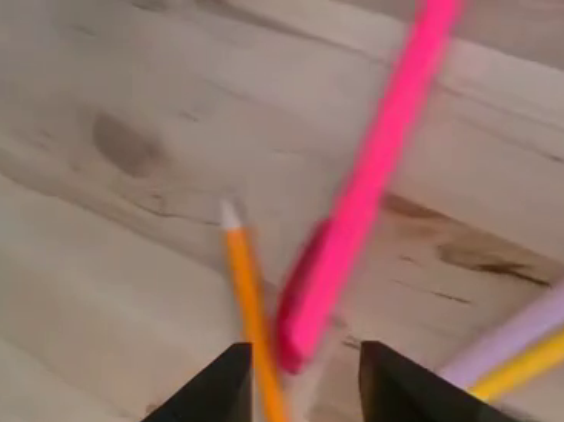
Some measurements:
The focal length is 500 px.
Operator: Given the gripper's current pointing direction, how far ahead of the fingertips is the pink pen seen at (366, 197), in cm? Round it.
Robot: Roughly 5 centimetres
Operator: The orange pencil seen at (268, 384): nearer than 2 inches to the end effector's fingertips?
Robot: No
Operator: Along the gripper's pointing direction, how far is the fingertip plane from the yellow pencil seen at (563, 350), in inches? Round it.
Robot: Roughly 1 inch
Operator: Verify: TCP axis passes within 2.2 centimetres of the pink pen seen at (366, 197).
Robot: No
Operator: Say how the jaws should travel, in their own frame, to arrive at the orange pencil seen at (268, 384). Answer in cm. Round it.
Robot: 1 centimetre left; 5 centimetres down; 6 centimetres forward
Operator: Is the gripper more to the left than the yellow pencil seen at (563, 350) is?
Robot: Yes
